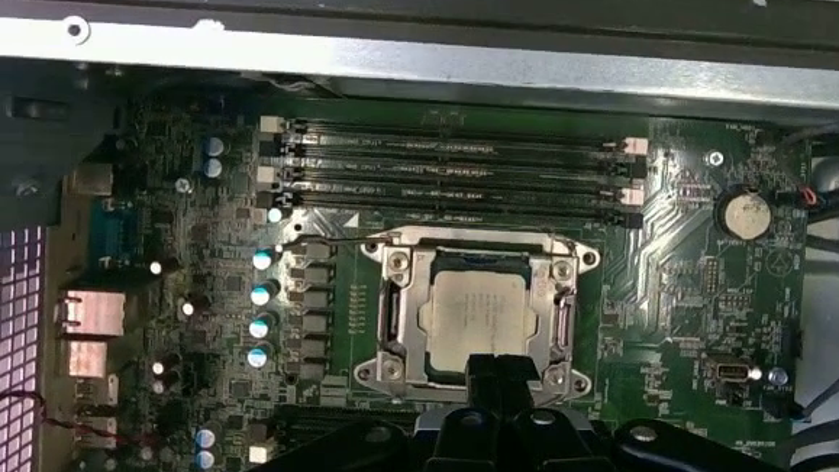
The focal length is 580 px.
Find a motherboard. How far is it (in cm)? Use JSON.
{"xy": [305, 261], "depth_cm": 25.0}
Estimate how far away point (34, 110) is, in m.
0.164
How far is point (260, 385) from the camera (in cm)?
25.1
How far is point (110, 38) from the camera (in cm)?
9.9
